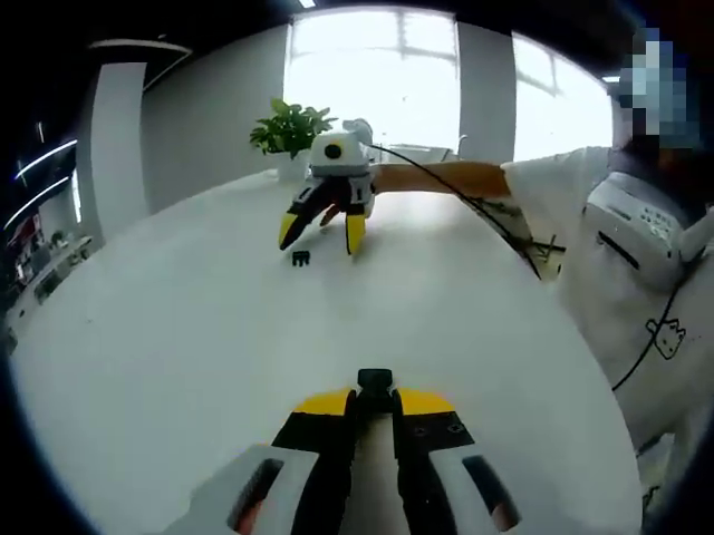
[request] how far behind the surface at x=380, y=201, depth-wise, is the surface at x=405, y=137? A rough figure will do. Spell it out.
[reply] One thousand four hundred sixty-three millimetres.
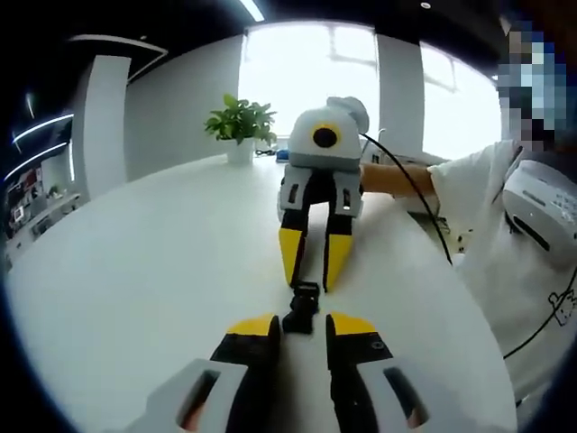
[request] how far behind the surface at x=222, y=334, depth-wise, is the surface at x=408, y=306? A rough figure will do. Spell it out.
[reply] Twenty-three millimetres.
